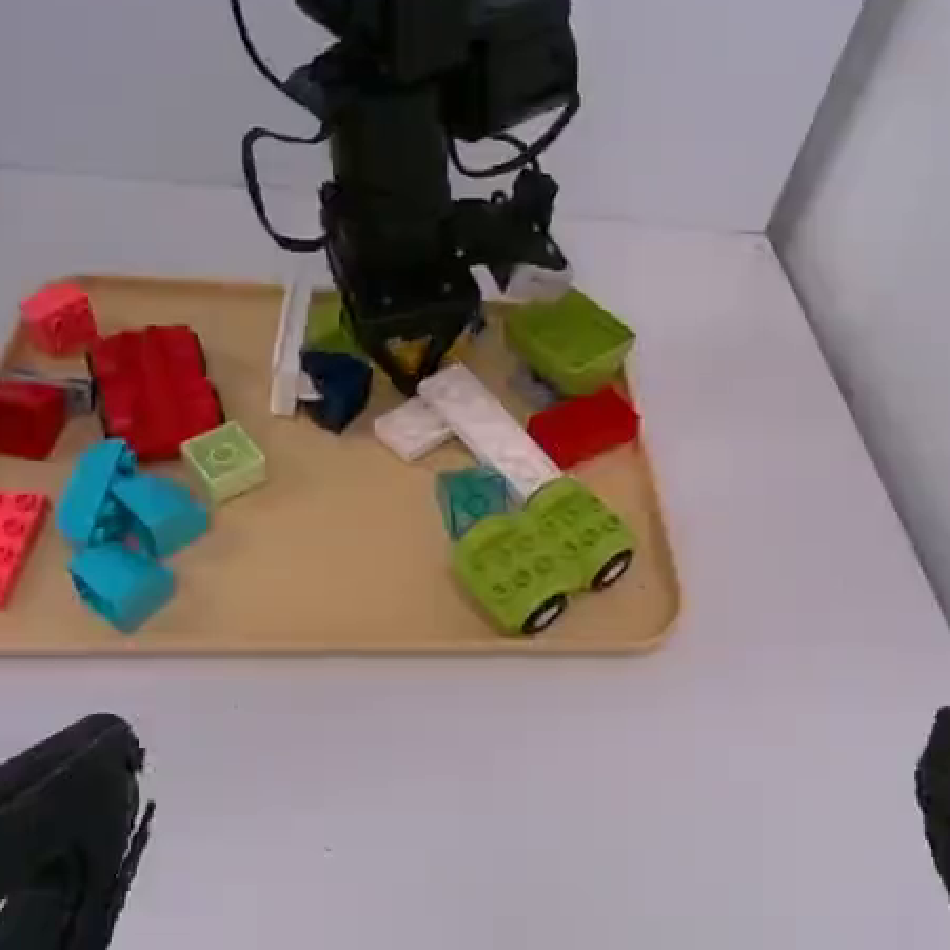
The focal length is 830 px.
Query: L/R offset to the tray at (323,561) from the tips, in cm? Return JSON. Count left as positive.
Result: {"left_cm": 11}
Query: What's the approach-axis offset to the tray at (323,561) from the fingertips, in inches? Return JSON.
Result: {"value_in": 12}
